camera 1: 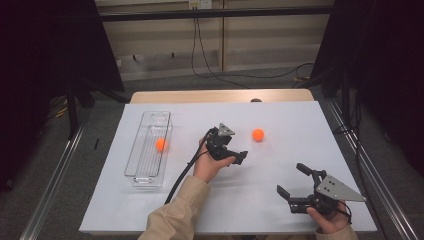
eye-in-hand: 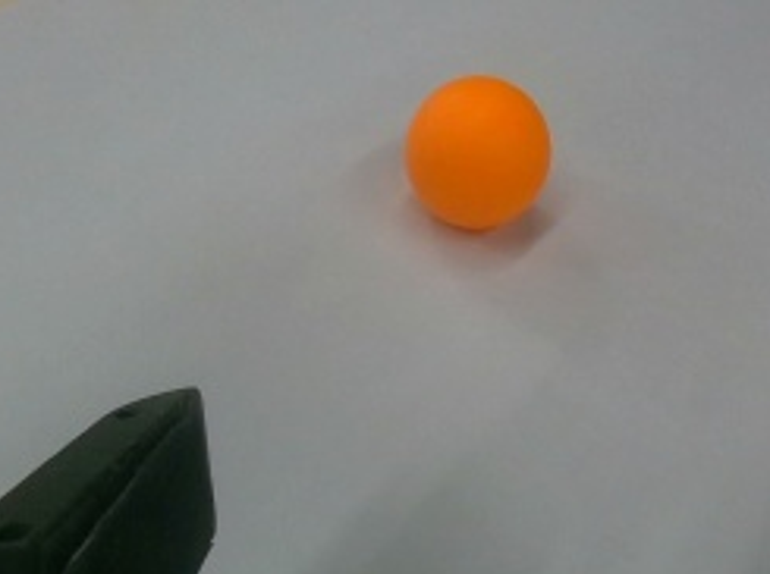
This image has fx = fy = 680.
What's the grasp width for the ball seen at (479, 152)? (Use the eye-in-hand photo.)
1.5 in

